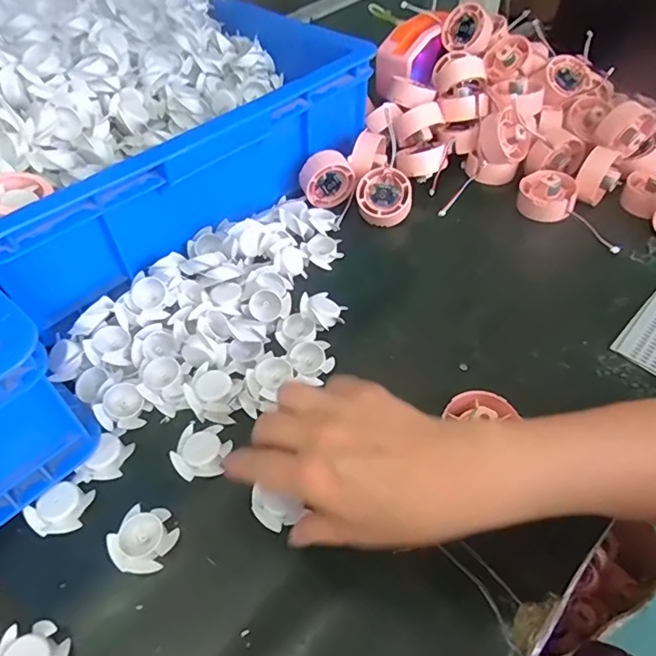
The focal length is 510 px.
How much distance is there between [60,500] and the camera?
0.337 m

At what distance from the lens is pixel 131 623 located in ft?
0.978

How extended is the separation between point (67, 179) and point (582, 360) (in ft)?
1.452

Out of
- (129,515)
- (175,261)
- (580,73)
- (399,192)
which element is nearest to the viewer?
(129,515)

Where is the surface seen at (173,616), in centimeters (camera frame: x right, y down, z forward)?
(-9.2, 17.1, 29.9)

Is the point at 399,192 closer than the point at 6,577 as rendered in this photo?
No

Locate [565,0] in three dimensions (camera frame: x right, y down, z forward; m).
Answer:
(0.295, -0.407, 0.633)

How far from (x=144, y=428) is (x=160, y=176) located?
19.7 cm

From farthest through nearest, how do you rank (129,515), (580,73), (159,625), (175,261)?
(580,73) → (175,261) → (129,515) → (159,625)

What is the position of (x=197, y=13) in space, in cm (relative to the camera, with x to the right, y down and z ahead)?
(-14.7, -35.6, 57.8)

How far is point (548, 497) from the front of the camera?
0.803ft

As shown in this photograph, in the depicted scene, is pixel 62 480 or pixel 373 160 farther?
pixel 373 160

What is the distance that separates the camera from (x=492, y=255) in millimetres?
484

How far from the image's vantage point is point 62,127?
447 mm

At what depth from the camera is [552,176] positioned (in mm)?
494

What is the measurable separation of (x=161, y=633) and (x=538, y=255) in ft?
1.380

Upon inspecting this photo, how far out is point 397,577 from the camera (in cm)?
30.7

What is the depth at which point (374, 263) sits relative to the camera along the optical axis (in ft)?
1.599

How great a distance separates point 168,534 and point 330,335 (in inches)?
7.56

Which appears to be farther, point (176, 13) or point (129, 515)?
point (176, 13)

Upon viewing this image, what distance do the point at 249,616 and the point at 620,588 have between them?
0.759m

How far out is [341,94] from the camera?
51.2 cm

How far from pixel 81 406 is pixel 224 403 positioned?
10.6cm
